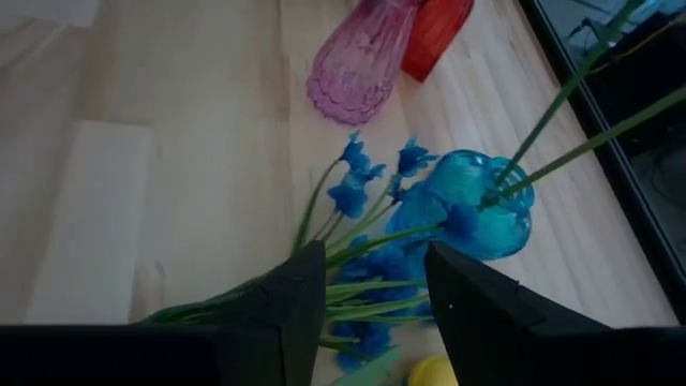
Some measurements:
**Camera-wise, the spot at x=68, y=127 or the spot at x=419, y=92, which is closer?**
the spot at x=68, y=127

**Camera-wise, the spot at x=85, y=211 or the spot at x=89, y=20, which is closer?**
the spot at x=85, y=211

**How far is the spot at x=40, y=157 from me, looking through this camera in cm? Round it. Write numbers in words.**
nineteen centimetres

**From the viewpoint of this shot, is the spot at x=121, y=173 under 30 centimetres away?**
yes

**Depth reading at the spot at x=264, y=231 in cm? Round it. Write numbers in words.**
twenty-two centimetres

